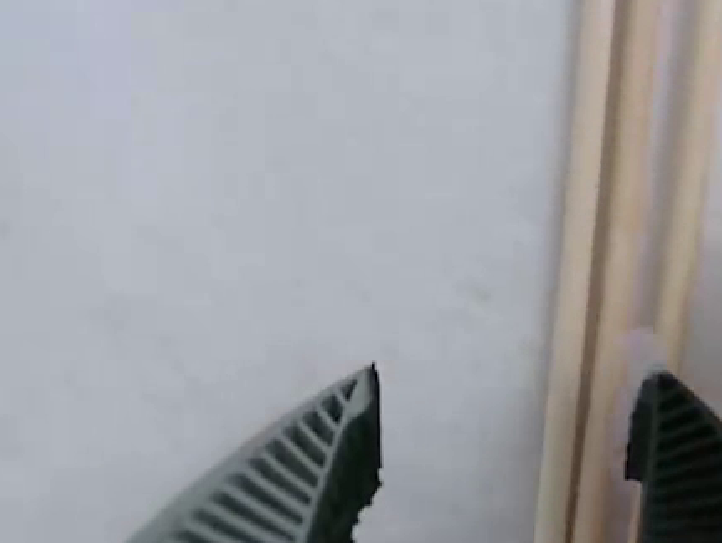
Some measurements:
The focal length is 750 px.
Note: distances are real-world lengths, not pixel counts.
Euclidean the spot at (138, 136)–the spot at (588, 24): 3.5 inches
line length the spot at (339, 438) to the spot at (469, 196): 2.2 inches
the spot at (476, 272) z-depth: 5.7 inches
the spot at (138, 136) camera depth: 6.0 inches
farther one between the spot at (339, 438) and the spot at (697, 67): The spot at (697, 67)
